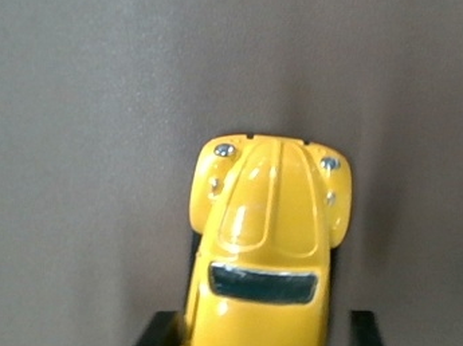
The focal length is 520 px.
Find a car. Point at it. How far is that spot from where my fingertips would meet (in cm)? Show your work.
Where the fingertips would meet: at (264, 336), depth ≈ 16.4 cm
Car: at (261, 289), depth ≈ 14.3 cm
Forward = object depth − fingertip depth = 14.3 − 16.4 = -2.1 cm
Right of the fingertips ≈ 0.1 cm
Down from the fingertips ≈ -2.1 cm
Total distance = √(forward² + right² + down²) = √((-2.1)² + 0.1² + (-2.1)²) = 3.0 cm
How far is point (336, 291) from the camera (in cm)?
17.4
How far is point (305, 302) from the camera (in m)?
0.144
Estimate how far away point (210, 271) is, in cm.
14.4
